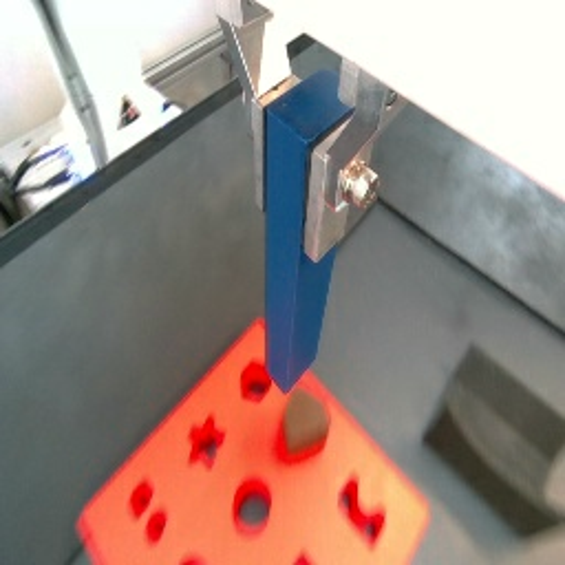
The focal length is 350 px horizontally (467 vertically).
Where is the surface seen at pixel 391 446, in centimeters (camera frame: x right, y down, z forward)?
(13.3, 14.0, 39.6)

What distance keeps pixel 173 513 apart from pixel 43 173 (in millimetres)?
467

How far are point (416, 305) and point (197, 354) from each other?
0.996 ft

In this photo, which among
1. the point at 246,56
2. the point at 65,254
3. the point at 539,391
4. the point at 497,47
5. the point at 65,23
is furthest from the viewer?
the point at 539,391

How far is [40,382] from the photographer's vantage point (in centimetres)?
32.0

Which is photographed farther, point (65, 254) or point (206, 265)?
point (206, 265)

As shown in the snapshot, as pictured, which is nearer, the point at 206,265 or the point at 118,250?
the point at 118,250

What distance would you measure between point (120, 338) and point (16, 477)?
12.5 centimetres

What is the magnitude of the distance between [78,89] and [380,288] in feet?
1.480

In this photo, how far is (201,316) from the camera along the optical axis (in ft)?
1.344

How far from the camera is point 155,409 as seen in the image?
38.1cm

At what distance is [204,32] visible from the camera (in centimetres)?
89.5

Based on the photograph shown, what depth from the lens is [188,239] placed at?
40.0 centimetres

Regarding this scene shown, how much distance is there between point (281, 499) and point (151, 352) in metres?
0.180

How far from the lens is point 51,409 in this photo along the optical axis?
32.6 centimetres

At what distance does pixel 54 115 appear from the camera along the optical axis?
2.352ft

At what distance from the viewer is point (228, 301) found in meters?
0.429

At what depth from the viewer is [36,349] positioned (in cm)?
31.8

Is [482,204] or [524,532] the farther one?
[482,204]

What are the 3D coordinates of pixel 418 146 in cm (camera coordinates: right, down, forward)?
(22.7, -16.5, 54.7)

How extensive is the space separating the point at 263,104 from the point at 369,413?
1.155 feet

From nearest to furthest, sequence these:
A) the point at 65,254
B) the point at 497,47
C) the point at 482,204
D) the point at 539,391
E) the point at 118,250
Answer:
the point at 497,47, the point at 65,254, the point at 118,250, the point at 539,391, the point at 482,204

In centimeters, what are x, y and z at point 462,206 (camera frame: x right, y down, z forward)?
(28.1, -8.9, 51.7)
